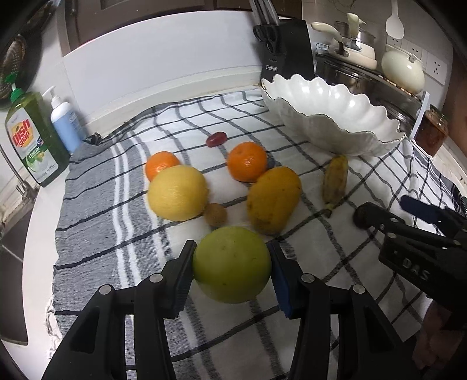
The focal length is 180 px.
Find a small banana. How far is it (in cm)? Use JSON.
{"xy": [333, 190], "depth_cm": 17.8}
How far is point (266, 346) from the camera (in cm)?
10.7
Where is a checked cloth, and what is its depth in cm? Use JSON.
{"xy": [109, 236], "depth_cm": 17.4}
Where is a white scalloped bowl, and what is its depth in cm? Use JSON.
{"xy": [341, 122], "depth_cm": 31.2}
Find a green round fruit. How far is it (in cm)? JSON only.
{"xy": [232, 259], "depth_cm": 8.5}
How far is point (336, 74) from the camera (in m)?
0.39
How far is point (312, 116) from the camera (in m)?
0.19
